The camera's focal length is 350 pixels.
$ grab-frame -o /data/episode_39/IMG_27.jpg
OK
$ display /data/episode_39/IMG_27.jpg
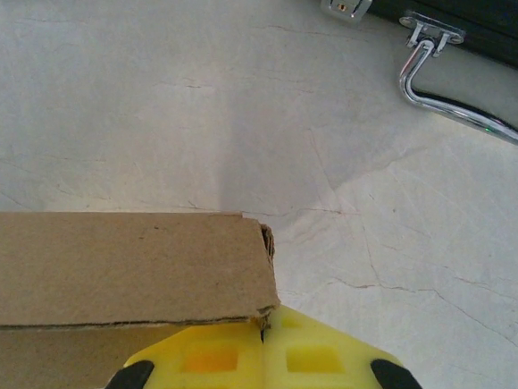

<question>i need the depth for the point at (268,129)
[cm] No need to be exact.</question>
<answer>About 23cm</answer>
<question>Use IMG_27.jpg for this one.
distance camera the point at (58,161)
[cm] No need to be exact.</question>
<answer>About 24cm</answer>
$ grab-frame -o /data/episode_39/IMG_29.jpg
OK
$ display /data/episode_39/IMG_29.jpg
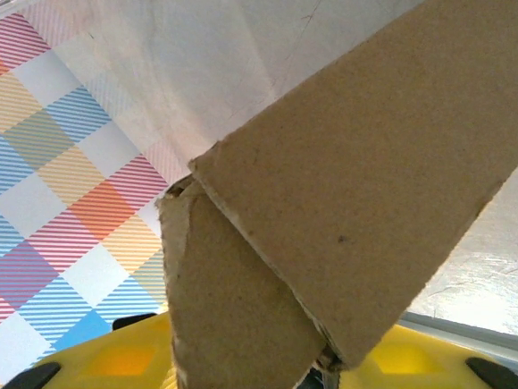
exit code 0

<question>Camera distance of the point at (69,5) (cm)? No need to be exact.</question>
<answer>About 42cm</answer>
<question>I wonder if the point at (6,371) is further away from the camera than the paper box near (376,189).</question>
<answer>Yep</answer>
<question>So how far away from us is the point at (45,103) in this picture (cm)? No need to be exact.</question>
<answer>About 66cm</answer>
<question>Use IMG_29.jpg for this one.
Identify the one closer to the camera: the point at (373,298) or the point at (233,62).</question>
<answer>The point at (373,298)</answer>
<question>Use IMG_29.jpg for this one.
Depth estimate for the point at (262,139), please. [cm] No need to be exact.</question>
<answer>About 7cm</answer>
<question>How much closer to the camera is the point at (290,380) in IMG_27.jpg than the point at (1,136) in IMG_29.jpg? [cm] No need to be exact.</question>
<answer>57cm</answer>
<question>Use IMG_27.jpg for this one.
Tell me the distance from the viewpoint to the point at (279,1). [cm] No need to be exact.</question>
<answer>About 22cm</answer>
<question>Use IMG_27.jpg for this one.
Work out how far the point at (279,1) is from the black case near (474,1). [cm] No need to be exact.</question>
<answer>About 11cm</answer>
